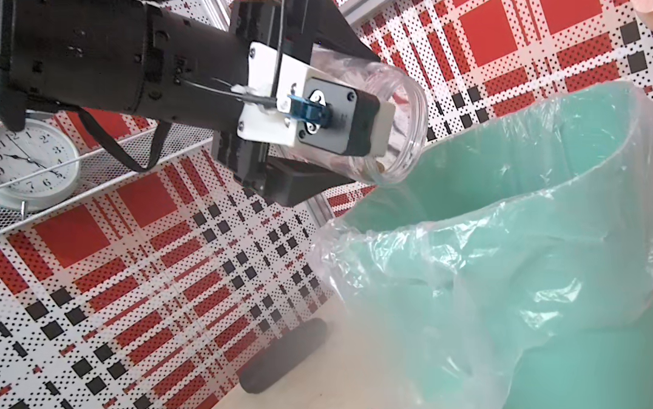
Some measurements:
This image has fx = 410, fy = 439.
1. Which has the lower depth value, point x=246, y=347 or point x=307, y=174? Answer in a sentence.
Point x=307, y=174 is closest.
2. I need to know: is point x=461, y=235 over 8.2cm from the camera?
Yes.
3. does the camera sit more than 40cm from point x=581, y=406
No.
